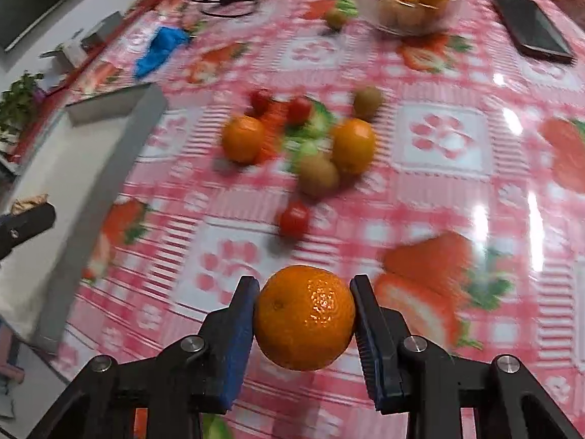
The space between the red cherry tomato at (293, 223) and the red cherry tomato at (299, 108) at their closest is 8.1cm.
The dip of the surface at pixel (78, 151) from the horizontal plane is 1°.
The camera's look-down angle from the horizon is 57°.
